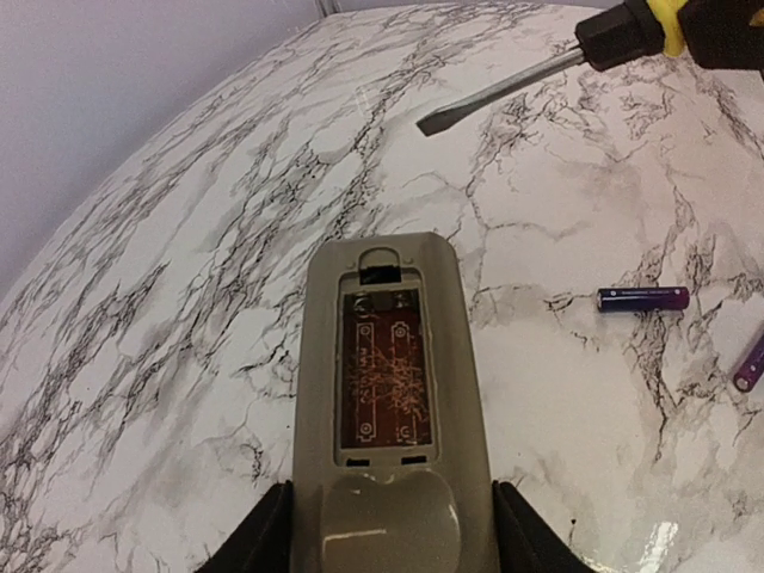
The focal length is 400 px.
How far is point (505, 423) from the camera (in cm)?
14.5
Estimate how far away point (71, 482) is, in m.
0.177
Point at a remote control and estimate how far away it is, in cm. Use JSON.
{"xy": [388, 273], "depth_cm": 12.1}
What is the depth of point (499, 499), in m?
0.083
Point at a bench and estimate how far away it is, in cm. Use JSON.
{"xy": [179, 299], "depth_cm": 24.3}
